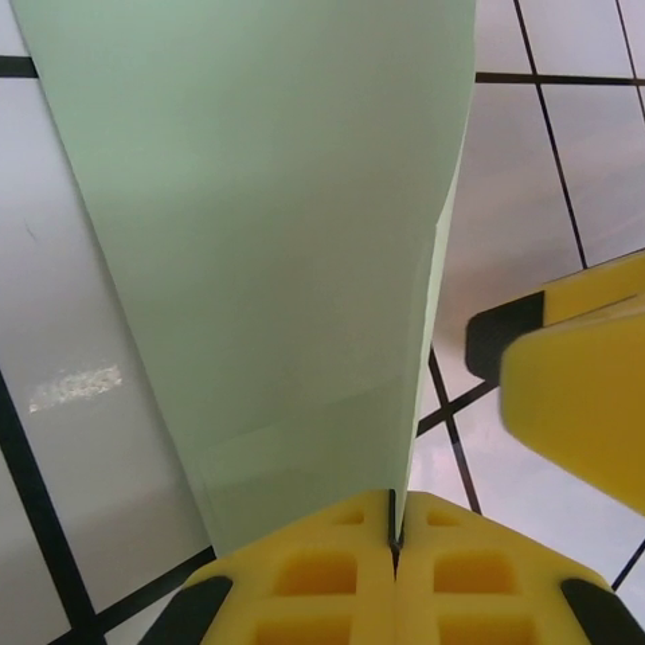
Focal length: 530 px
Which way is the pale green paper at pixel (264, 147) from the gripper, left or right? left
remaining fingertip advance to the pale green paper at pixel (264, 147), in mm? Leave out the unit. 58
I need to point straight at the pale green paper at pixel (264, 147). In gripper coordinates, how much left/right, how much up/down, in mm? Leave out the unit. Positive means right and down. (-30, -55)
